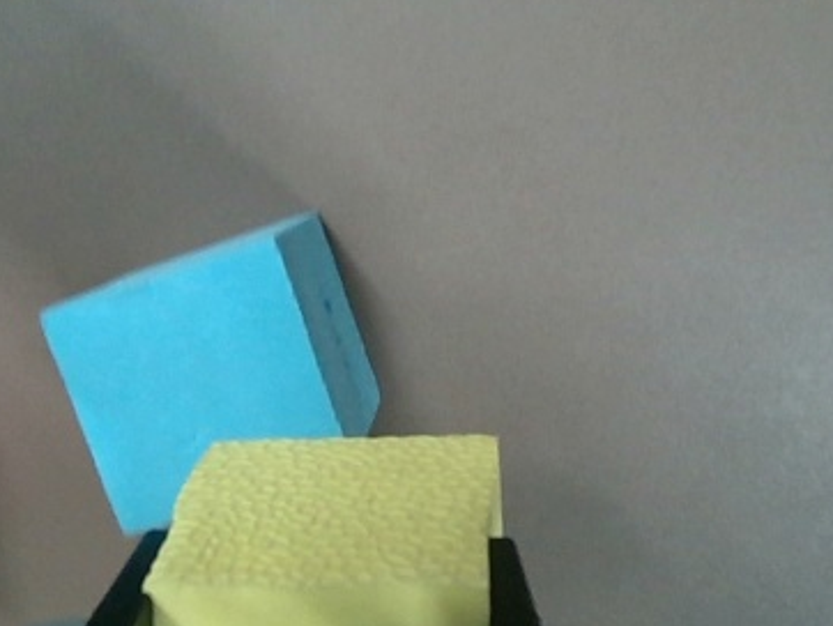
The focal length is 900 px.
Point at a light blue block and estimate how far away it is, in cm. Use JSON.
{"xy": [231, 341], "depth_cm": 21.0}
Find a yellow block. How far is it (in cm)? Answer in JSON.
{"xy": [318, 583], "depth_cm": 13.5}
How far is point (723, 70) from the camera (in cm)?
24.2
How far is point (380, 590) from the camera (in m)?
0.133
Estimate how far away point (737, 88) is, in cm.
24.3
